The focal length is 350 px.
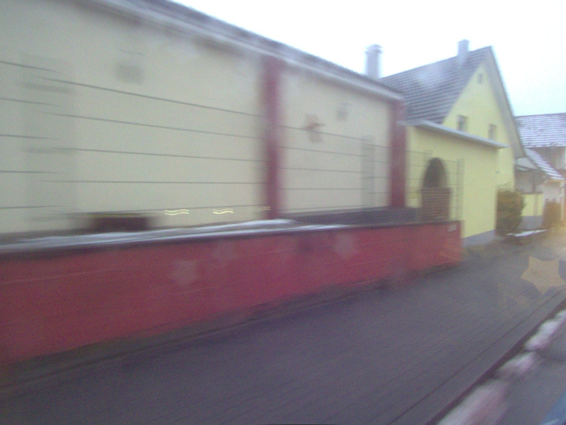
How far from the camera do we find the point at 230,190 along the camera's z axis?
238 inches

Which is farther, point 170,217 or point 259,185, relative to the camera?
point 259,185

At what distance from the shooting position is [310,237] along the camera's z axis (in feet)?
15.2

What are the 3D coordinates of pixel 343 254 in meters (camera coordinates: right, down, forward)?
(0.88, 0.59, 5.07)

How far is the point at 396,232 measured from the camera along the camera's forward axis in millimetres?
6061

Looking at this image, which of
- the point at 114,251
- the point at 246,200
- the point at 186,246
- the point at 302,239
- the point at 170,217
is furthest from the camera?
the point at 246,200

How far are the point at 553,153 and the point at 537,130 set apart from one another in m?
5.15

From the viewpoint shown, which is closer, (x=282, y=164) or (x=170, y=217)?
(x=170, y=217)

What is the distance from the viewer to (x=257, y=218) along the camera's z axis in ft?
20.9

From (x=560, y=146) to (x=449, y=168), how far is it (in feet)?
86.2

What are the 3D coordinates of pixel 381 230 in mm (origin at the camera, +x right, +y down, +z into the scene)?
(1627, 282, 5719)

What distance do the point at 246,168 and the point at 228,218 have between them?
0.91m

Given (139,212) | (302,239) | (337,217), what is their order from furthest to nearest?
(337,217), (139,212), (302,239)

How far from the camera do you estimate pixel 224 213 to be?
235 inches

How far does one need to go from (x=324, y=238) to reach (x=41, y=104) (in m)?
3.82

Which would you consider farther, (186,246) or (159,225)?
(159,225)

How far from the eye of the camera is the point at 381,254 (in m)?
5.76

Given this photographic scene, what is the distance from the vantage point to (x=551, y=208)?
2074 centimetres

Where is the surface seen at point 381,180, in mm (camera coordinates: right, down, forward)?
(2528, -799, 8874)

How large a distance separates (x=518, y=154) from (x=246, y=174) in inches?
792

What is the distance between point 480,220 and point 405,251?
8039 mm

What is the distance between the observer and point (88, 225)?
4.32 metres

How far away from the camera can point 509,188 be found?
16.2 m
